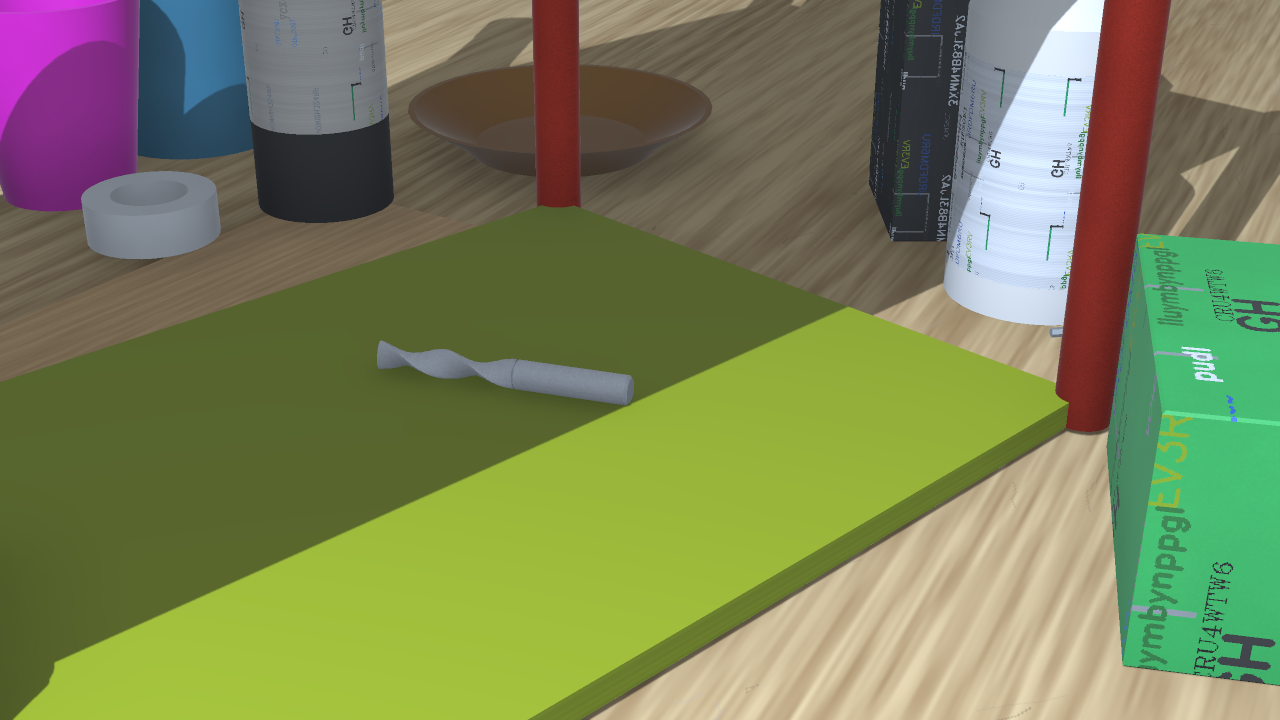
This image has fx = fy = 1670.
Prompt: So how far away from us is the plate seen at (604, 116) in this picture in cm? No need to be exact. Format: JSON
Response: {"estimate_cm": 86}

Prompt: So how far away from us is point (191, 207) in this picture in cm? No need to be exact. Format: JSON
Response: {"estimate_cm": 69}

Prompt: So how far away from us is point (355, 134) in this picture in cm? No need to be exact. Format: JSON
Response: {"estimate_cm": 71}

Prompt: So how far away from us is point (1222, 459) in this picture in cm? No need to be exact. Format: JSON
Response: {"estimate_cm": 41}

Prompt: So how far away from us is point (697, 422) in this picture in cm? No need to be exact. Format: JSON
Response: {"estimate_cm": 54}

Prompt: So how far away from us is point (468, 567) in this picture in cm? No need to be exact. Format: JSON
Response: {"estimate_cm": 46}

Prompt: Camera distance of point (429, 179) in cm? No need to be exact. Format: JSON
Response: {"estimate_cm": 78}

